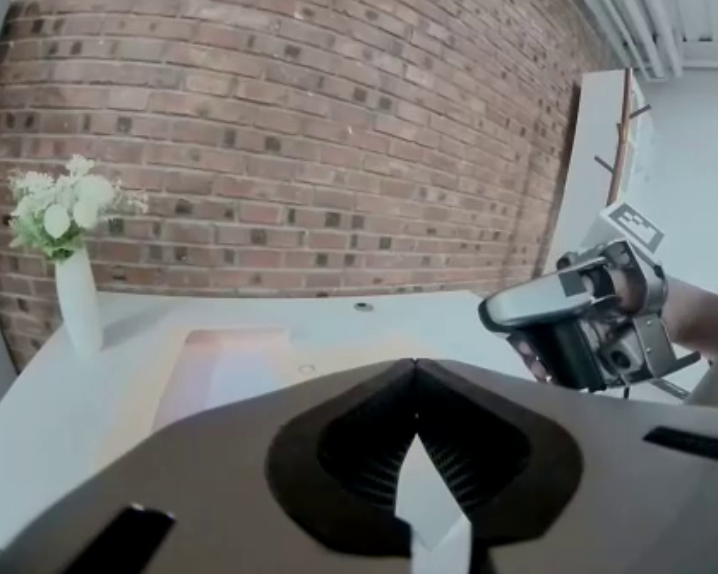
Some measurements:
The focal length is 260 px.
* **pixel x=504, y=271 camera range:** 110.8 cm
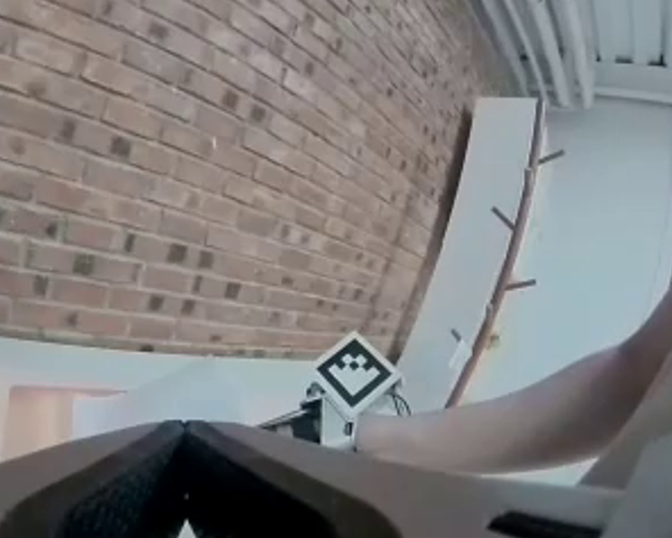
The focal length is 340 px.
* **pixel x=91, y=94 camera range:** 44.3 cm
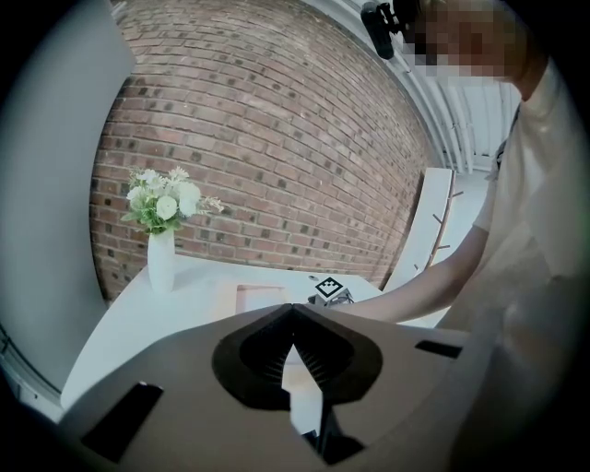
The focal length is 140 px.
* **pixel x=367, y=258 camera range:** 103.4 cm
